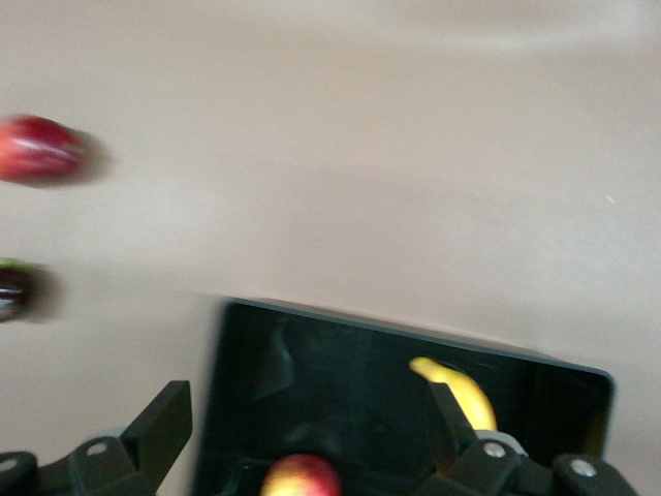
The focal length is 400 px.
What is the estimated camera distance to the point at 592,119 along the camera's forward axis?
40.5 cm

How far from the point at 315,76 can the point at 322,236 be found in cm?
17.0

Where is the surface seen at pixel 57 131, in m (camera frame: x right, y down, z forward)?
(-0.281, -0.123, 0.403)

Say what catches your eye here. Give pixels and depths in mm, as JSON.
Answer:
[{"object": "apple", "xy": [301, 481], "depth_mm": 360}, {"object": "box", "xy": [311, 362], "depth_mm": 417}]

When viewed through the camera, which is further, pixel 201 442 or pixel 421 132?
pixel 421 132

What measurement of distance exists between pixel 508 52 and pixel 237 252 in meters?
0.353

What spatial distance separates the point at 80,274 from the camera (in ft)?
1.437

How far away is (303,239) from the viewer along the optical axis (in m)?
0.422

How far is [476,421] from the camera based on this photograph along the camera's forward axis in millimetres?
275

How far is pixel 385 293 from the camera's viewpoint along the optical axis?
0.416 meters

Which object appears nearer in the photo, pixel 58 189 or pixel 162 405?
pixel 162 405

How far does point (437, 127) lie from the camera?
41.5cm

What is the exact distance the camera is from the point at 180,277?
0.431 m

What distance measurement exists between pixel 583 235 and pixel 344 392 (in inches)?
11.48

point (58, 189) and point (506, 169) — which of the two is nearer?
point (506, 169)

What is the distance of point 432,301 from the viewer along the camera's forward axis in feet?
1.352

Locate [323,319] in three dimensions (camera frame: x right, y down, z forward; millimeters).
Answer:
(-10, 70, 416)

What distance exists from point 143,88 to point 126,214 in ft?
0.458
